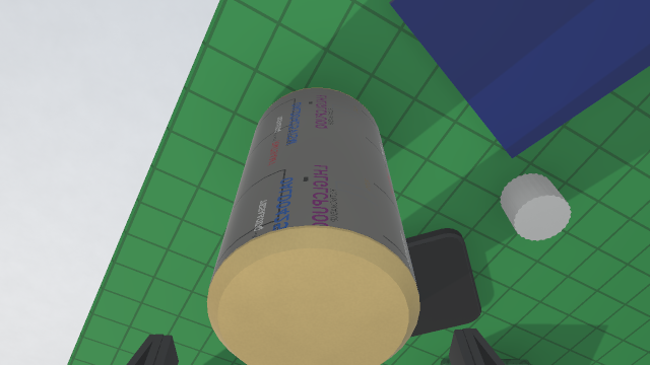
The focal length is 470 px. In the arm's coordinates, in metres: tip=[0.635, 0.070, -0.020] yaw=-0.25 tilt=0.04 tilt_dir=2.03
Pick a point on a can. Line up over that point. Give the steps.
Can: at (314, 242)
Going straight down, the gripper lands at: (315, 288)
Gap right in the picture ~ -0.001 m
Gap up in the picture ~ 0.016 m
Picture right, in the arm's axes = (cos(yaw), sin(yaw)) = (cos(-0.25), sin(-0.25)) = (0.969, -0.247)
Picture up, in the arm's axes = (-sin(yaw), cos(yaw)) = (0.247, 0.969)
Move = gap right * picture right + gap up * picture up = -0.001 * (0.969, -0.247) + 0.016 * (0.247, 0.969) = (0.003, 0.016) m
Goal = tip + move = (0.635, 0.070) + (0.003, 0.016) = (0.638, 0.086) m
Distance to move = sqrt(0.003**2 + 0.016**2) = 0.016 m
Lined up to begin with (within 0.02 m)? 0.016 < 0.02, so yes
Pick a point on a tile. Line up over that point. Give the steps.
Tile: at (531, 57)
Going straight down, the gripper lands at: (315, 288)
Gap right in the picture ~ 0.100 m
Gap up in the picture ~ 0.034 m
Picture right, in the arm's axes = (cos(yaw), sin(yaw)) = (cos(-0.25), sin(-0.25)) = (0.969, -0.247)
Picture up, in the arm's axes = (-sin(yaw), cos(yaw)) = (0.247, 0.969)
Move = gap right * picture right + gap up * picture up = 0.100 * (0.969, -0.247) + 0.034 * (0.247, 0.969) = (0.105, 0.008) m
Goal = tip + move = (0.635, 0.070) + (0.105, 0.008) = (0.740, 0.078) m
Distance to move = sqrt(0.105**2 + 0.008**2) = 0.105 m
Lined up to begin with (within 0.02 m)? 0.105 >= 0.02, so no
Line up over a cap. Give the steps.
Cap: at (534, 207)
Going straight down, the gripper lands at: (315, 288)
Gap right in the picture ~ 0.110 m
Gap up in the picture ~ -0.039 m (measured in the arm's xy plane; from this camera angle, the point appears above the landing spot)
Picture right, in the arm's axes = (cos(yaw), sin(yaw)) = (cos(-0.25), sin(-0.25)) = (0.969, -0.247)
Picture up, in the arm's axes = (-sin(yaw), cos(yaw)) = (0.247, 0.969)
Move = gap right * picture right + gap up * picture up = 0.110 * (0.969, -0.247) + (-0.039) * (0.247, 0.969) = (0.097, -0.065) m
Goal = tip + move = (0.635, 0.070) + (0.097, -0.065) = (0.732, 0.005) m
Distance to move = sqrt(0.097**2 + (-0.065)**2) = 0.117 m
Lined up to begin with (within 0.02 m)? 0.117 >= 0.02, so no
